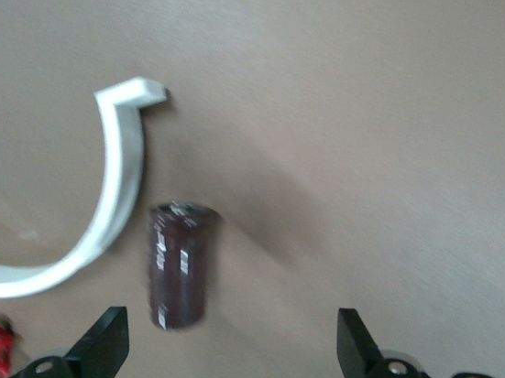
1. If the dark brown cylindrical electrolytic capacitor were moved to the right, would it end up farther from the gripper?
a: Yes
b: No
b: No
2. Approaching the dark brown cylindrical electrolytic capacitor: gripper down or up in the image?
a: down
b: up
b: up
